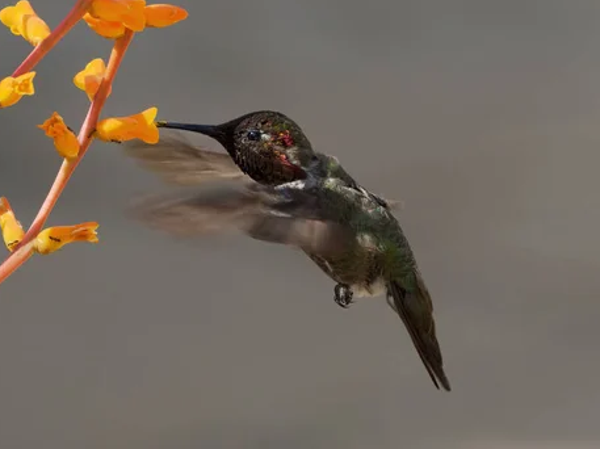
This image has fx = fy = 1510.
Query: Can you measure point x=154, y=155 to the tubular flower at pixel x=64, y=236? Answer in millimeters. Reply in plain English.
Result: About 158 mm, straight-line.
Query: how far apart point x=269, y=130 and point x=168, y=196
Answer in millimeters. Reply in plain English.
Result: Around 101 mm, point to point.
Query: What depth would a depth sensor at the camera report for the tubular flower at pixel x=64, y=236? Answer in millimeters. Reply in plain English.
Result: Close to 385 mm.
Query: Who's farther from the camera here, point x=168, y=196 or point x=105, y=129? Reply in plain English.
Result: point x=168, y=196
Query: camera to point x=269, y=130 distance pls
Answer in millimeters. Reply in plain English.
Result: I'd say 564 mm.
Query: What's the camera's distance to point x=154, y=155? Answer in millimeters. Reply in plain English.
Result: I'd estimate 540 mm.
